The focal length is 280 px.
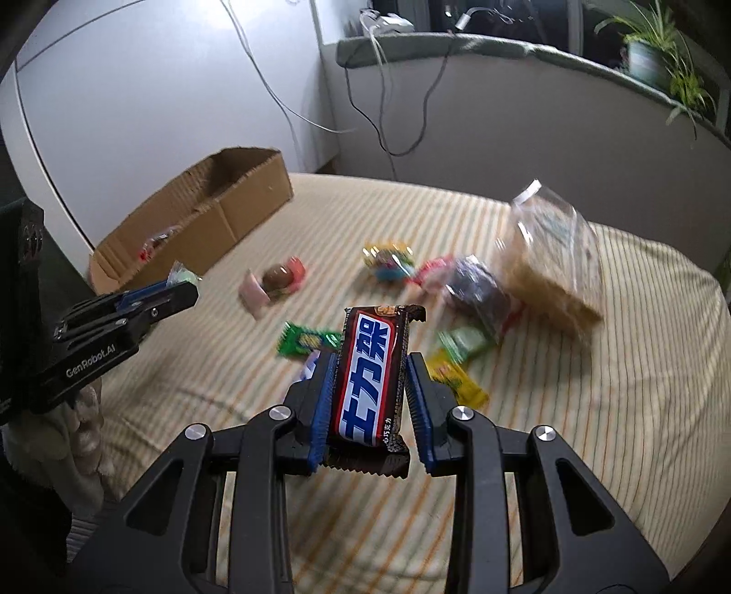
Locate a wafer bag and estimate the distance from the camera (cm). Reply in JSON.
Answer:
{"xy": [553, 260], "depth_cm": 15.5}

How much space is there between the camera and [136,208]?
281 millimetres

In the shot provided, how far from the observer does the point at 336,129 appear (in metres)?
0.654

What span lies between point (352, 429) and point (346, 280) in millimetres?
151

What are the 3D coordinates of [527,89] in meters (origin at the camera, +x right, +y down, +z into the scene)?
(0.309, -0.383, 0.374)

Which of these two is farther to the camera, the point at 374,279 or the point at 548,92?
the point at 548,92

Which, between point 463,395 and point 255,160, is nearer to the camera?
point 463,395

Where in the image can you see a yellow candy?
[457,381]

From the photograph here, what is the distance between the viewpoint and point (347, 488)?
12.9 centimetres

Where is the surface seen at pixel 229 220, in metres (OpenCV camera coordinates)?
(-0.142, -0.071, 0.261)

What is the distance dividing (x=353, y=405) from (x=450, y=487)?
0.087 metres

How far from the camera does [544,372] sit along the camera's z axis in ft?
0.513

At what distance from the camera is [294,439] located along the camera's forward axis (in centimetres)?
7.0

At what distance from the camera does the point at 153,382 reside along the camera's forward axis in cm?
18.1

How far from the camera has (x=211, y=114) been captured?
357 millimetres

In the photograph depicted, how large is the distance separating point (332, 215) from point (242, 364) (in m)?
0.179

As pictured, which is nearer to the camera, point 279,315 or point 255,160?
point 279,315

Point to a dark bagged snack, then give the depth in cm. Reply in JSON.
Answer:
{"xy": [480, 292], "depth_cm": 17.6}

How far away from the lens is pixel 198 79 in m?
0.298

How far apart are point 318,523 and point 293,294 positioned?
0.571 feet
